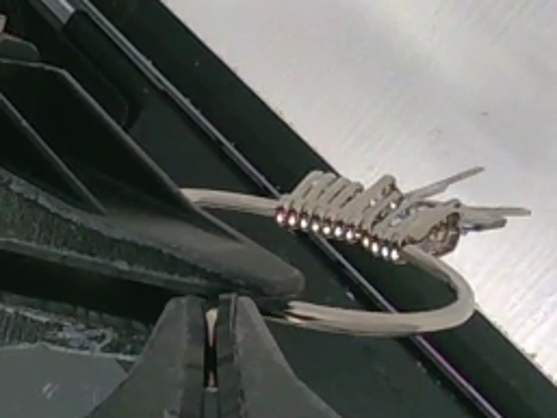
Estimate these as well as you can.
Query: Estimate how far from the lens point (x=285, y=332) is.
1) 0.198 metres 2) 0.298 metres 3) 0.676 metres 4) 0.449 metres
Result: 4)
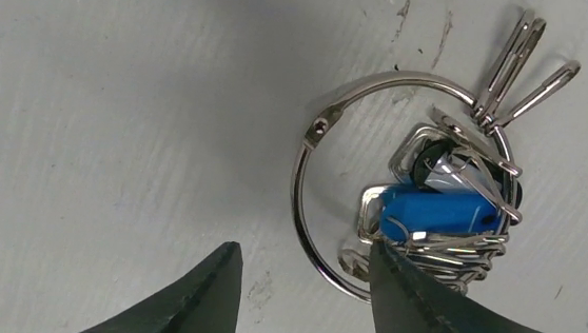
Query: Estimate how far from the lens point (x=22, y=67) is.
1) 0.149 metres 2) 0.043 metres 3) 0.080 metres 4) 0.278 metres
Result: 1)
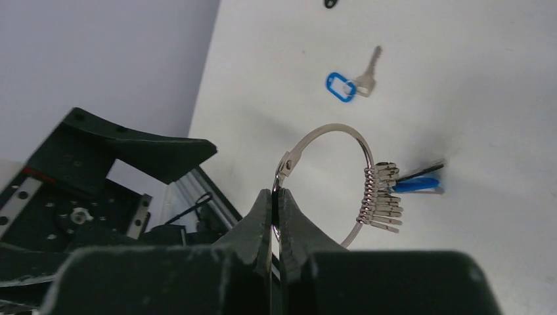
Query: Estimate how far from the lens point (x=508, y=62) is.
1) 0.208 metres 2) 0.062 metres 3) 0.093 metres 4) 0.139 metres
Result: 1)
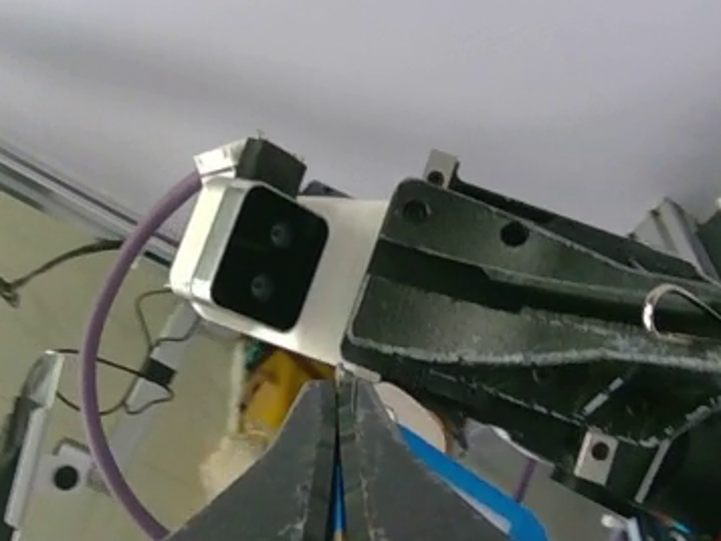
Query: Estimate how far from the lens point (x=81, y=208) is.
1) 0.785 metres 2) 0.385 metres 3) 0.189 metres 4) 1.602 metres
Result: 1)
